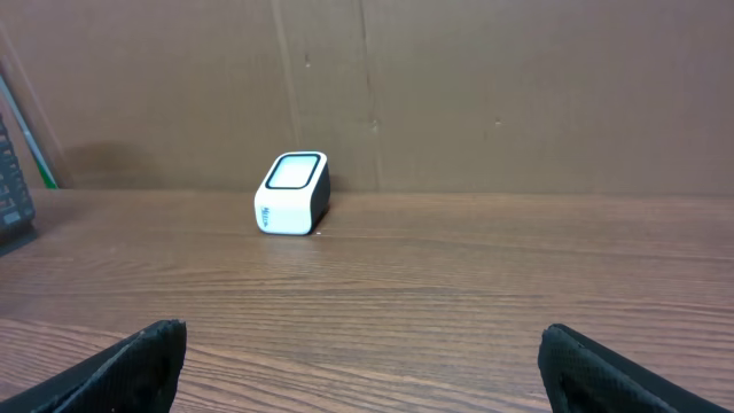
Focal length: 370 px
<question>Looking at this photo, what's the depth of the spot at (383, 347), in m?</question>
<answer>around 0.334 metres</answer>
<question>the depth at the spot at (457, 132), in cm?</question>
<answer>around 57.4 centimetres</answer>
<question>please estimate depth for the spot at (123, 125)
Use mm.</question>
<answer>around 757 millimetres</answer>
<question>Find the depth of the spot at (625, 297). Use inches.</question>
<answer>around 14.0 inches</answer>
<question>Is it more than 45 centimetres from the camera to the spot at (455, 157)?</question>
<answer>yes</answer>
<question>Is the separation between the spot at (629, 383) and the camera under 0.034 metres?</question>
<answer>no</answer>
